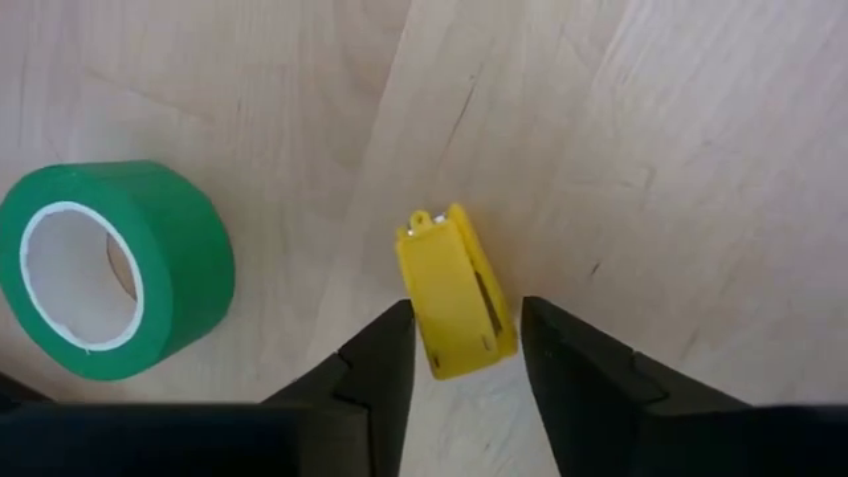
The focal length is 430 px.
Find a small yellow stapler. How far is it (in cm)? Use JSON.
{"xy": [451, 286], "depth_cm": 9.9}
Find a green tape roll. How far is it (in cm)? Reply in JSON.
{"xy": [114, 270], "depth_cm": 14.5}
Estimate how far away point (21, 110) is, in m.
0.142
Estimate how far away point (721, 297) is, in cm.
9.9
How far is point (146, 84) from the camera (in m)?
0.128
